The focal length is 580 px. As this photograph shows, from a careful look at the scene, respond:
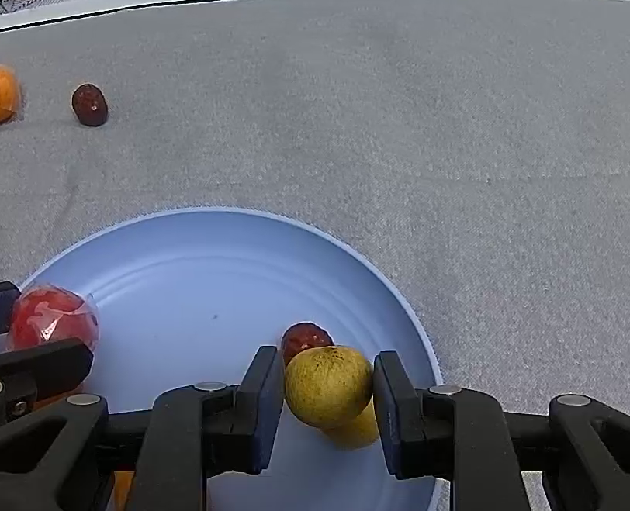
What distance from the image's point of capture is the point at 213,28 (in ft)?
1.33

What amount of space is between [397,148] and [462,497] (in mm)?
264

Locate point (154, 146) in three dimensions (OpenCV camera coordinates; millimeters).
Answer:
(-96, -65, 334)

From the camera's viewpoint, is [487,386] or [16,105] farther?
[16,105]

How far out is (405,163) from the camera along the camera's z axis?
1.001ft

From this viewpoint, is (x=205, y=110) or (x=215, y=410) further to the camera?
(x=205, y=110)

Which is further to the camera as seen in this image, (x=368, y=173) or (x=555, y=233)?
(x=368, y=173)

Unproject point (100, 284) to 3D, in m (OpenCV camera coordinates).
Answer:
(-0.101, 0.014, 0.261)

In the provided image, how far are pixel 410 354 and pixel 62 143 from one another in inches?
10.18

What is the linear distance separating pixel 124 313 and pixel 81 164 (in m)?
0.12

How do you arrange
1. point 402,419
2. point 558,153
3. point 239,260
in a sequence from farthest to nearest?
point 558,153 → point 239,260 → point 402,419

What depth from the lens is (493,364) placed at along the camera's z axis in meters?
0.23

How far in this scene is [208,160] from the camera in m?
0.32

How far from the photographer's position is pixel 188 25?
408mm

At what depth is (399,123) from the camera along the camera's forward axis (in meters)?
0.32

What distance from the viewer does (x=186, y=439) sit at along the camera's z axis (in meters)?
0.08

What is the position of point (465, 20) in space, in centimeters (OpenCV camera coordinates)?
(10.9, -17.0, 38.7)

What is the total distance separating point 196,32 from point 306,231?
0.23 m

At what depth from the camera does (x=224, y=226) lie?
0.855 ft

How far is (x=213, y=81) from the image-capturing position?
364 mm

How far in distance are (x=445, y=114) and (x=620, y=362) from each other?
17.5 cm

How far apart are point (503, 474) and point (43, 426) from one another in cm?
7.1

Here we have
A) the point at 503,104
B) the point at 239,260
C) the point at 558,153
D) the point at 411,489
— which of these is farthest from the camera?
the point at 503,104
